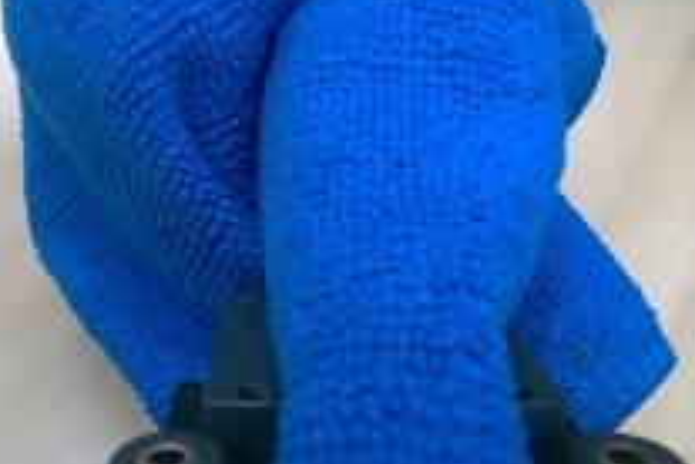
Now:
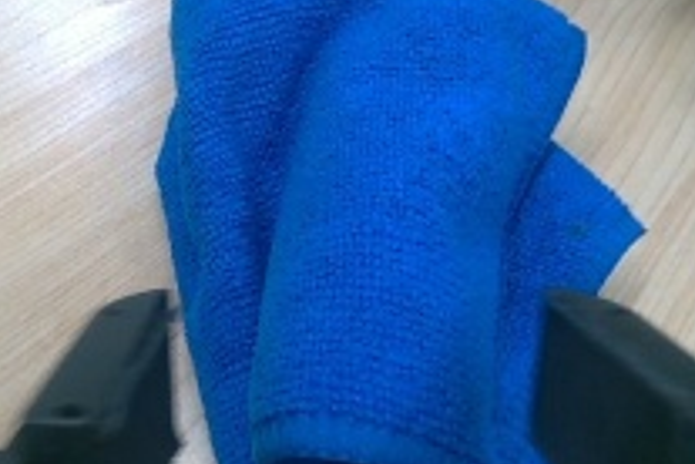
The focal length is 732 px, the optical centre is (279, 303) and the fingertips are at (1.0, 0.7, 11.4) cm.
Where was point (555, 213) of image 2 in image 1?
[550, 325]
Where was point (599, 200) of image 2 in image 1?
[616, 311]
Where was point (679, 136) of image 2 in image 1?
out of view
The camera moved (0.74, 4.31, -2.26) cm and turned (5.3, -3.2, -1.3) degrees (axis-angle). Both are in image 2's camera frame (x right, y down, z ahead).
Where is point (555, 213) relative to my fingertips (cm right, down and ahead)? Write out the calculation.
Match in image 1: (550, 325)
Lens distortion: small
Without the rotation = (550, 325) rotated by (-5.3, 3.2, 1.3) degrees = (598, 401)
Disparity in y = 401 − 213 = 188 px
Pixels from centre = 401 − 303 = 98 px
Depth = (focal length × move down − pixels from centre × move ahead) ÷ disparity = (732 × 4.31 − 98 × (-2.26)) ÷ 188 = (3154.92 − (-221.48)) ÷ 188 = 3376.4 ÷ 188 = 18.0 cm
Right of the camera = (x − centre x) × depth ÷ focal length = (555 − 279) × 18.0 ÷ 732 = 6.8 cm
Down from the camera = (y − centre y) × depth ÷ focal length = (213 − 303) × 18.0 ÷ 732 = -2.2 cm
Offset = (right, down, depth) − fingertips = (6.8, -2.2, 18.0) − (1.0, 0.7, 11.4) = (5.8, -2.9, 6.6) cm
Between the fingers? no
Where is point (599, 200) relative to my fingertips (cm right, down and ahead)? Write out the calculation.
Match in image 1: (616, 311)
Lens distortion: small
Without the rotation = (616, 311) rotated by (-5.3, 3.2, 1.3) degrees = (668, 389)
Disparity in y = 389 − 200 = 189 px
Pixels from centre = 389 − 303 = 86 px
Depth = (focal length × move down − pixels from centre × move ahead) ÷ disparity = (732 × 4.31 − 86 × (-2.26)) ÷ 189 = (3154.92 − (-194.36)) ÷ 189 = 3349.28 ÷ 189 = 17.7 cm
Right of the camera = (x − centre x) × depth ÷ focal length = (599 − 279) × 17.7 ÷ 732 = 7.7 cm
Down from the camera = (y − centre y) × depth ÷ focal length = (200 − 303) × 17.7 ÷ 732 = -2.5 cm
Offset = (right, down, depth) − fingertips = (7.7, -2.5, 17.7) − (1.0, 0.7, 11.4) = (6.7, -3.2, 6.3) cm
Between the fingers? no
